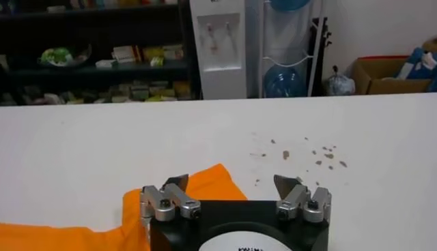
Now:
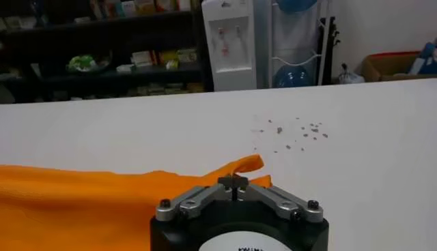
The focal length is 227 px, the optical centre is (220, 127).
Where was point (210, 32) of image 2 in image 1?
[198, 28]
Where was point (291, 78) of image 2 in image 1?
[281, 79]
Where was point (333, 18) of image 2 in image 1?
[326, 18]
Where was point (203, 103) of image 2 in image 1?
[191, 114]
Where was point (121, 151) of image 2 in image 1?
[84, 179]
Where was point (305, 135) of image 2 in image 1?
[318, 162]
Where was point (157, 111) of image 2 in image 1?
[134, 123]
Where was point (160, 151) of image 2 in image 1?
[135, 180]
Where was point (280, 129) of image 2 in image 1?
[286, 153]
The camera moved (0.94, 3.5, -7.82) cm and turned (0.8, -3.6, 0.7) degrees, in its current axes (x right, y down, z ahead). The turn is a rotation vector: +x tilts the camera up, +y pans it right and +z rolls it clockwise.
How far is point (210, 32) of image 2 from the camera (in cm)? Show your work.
In image 1: (198, 28)
Lens distortion: small
Corrected for the turn = (198, 28) rotated by (-0.8, 3.6, -0.7) degrees = (211, 32)
Parallax in x = 211 - 210 = 1 px, too small to triangulate
Depth ≈ 137.6 cm
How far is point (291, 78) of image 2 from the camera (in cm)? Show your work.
In image 1: (281, 79)
Lens distortion: small
Corrected for the turn = (281, 79) rotated by (-0.8, 3.6, -0.7) degrees = (296, 81)
Parallax in x = 296 - 291 = 5 px, too small to triangulate
Depth ≈ 155.4 cm
